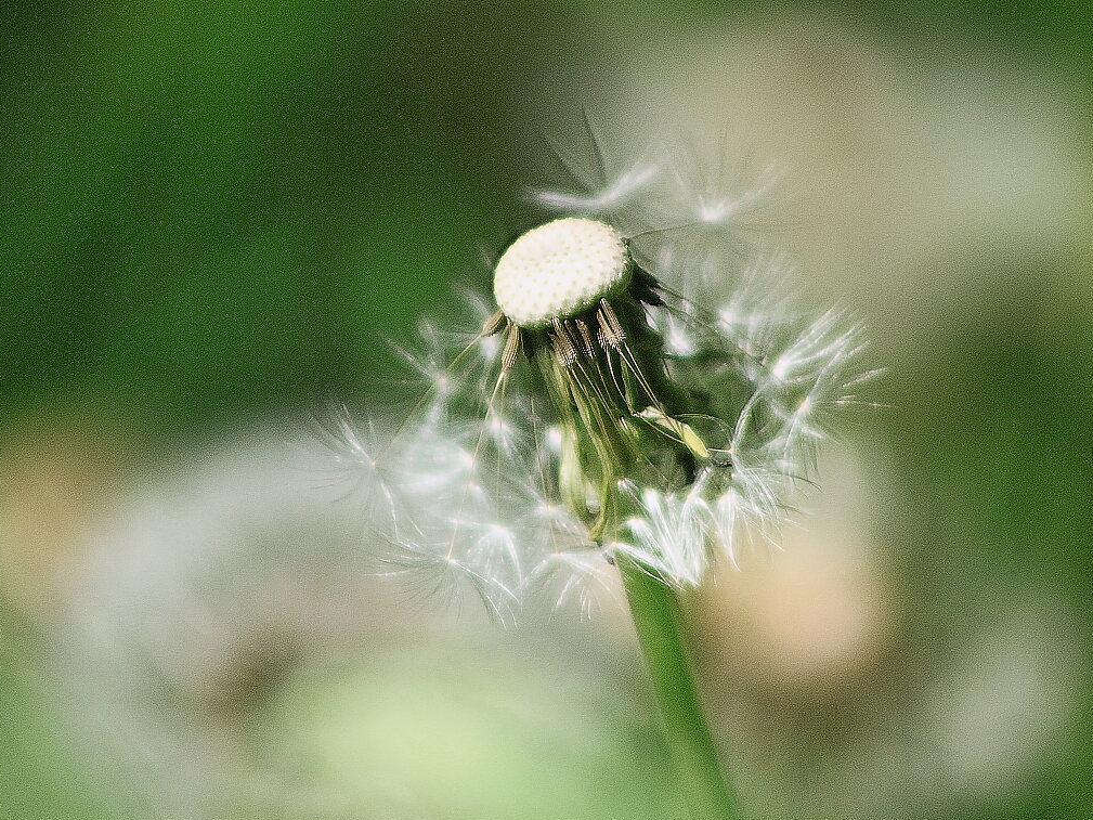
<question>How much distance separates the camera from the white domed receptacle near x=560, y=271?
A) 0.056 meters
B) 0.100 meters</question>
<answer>B</answer>
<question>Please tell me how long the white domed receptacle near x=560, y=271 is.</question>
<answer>0.010 meters</answer>
